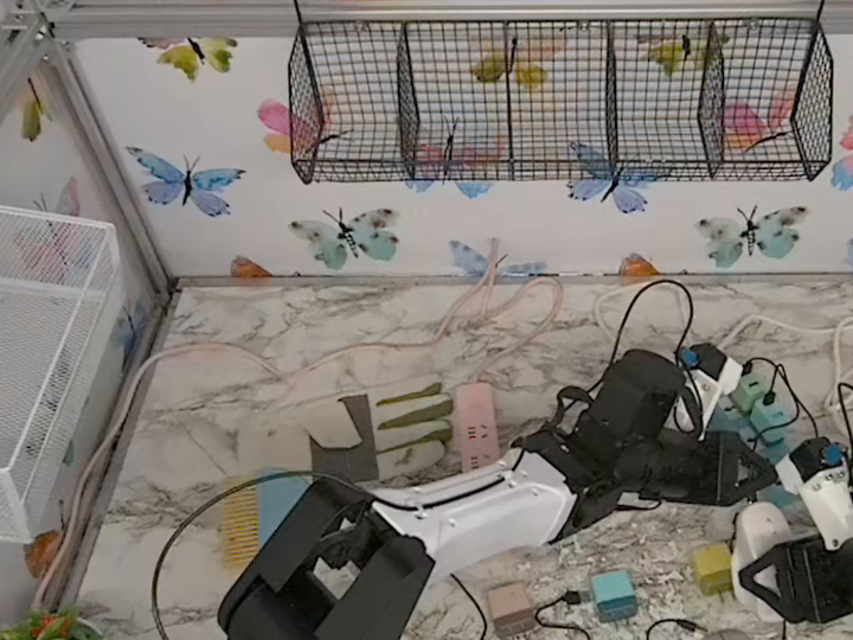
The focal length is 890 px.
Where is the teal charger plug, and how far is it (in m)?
(615, 595), 0.918 m
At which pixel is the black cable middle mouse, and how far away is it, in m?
(696, 625), 0.918 m
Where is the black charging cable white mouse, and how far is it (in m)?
(482, 632), 0.917 m
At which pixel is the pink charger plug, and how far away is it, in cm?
(511, 603), 92.2 cm
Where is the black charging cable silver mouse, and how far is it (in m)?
(572, 596), 0.942 m
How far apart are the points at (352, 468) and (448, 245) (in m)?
0.370
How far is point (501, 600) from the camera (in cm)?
92.5
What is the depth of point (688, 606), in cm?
93.9
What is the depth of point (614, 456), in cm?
72.8
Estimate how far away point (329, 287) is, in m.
1.238
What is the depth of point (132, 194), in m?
1.149
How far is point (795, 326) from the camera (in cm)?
118.5
